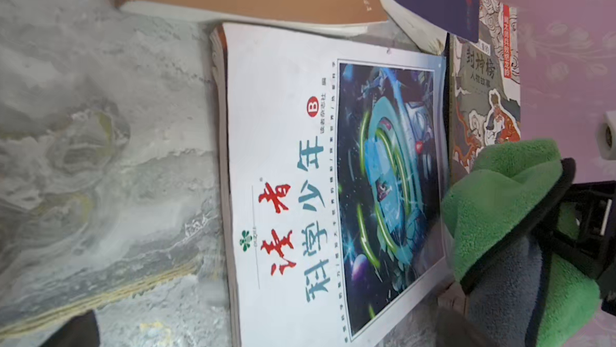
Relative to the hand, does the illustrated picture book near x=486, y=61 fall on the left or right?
Right, I think.
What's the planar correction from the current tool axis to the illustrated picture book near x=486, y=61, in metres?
Shift 0.267m right and 0.033m down.
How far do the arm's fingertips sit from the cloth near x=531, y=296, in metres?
approx 0.233m
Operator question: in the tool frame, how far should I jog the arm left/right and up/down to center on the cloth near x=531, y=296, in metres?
Go 0.179m right and 0.111m down.
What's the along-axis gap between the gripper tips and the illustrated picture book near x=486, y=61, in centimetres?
35.1cm ahead.
